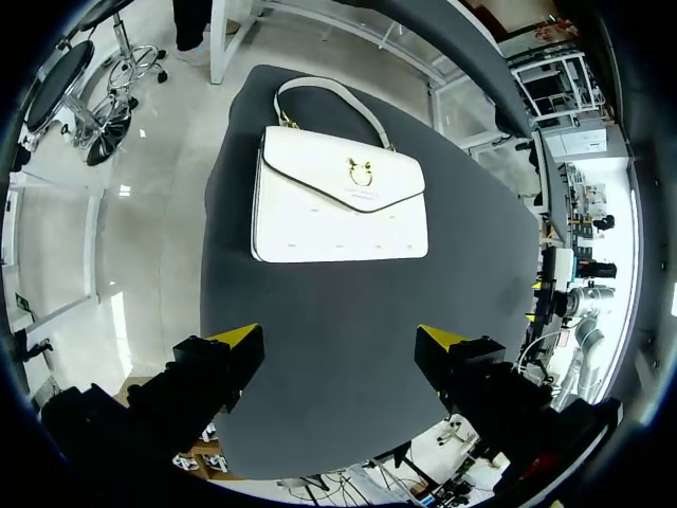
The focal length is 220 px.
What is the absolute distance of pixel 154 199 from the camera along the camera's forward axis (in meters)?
0.74

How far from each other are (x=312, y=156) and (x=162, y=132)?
3.623 ft

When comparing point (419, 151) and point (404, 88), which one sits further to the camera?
point (404, 88)

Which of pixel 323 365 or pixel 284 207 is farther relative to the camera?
pixel 323 365

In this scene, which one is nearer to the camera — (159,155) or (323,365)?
(323,365)

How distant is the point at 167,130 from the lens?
734 mm

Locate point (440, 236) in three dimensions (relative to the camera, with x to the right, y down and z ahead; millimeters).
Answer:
(182, -28, 370)

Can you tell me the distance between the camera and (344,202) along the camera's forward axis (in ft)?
0.69

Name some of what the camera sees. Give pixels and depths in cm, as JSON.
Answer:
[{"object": "curved handle", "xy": [318, 82], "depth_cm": 24.7}, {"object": "small gold clasp", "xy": [360, 168], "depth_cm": 21.8}]

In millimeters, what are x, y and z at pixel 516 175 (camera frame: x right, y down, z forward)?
(2624, -1130, 2368)

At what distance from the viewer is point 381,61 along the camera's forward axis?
1.26 meters

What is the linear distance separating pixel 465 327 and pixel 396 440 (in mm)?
316

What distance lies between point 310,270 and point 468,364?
8.66 inches

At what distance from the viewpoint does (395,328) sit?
0.33 metres

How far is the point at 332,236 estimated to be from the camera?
20.8cm

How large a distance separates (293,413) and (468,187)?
53.4cm

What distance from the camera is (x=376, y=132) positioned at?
0.30m

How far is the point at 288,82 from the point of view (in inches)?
8.72
